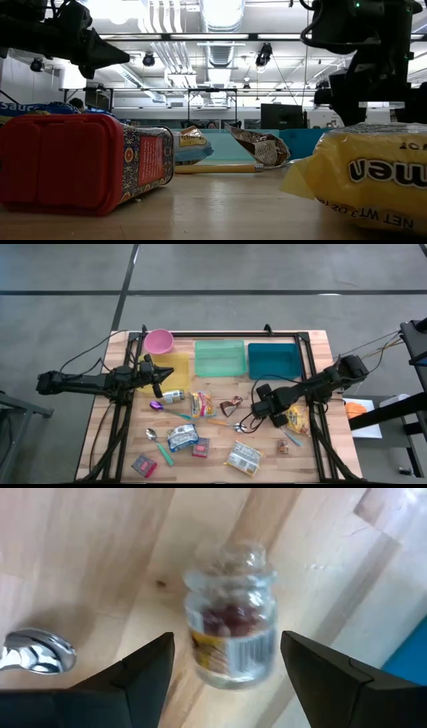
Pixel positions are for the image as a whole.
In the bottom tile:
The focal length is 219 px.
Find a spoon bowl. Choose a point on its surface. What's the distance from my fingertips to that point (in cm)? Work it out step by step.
Where the fingertips would meet: at (233, 643), depth ≈ 10.9 cm
Spoon bowl: at (37, 651), depth ≈ 10.7 cm
Ahead = object depth - fingertip depth = 10.7 - 10.9 = -0.2 cm
Right of the fingertips ≈ -9.8 cm
Down from the fingertips ≈ 0.4 cm
Distance = √(ahead² + right² + down²) = √((-0.2)² + (-9.8)² + 0.4²) = 9.8 cm
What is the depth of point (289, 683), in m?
0.160
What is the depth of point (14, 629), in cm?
10.8
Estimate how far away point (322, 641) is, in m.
0.149
